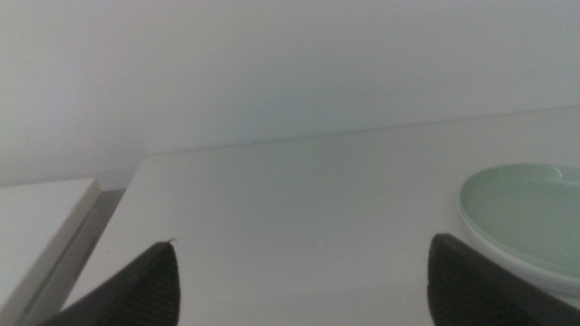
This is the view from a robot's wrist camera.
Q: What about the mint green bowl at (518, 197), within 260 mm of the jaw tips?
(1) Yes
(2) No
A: 2
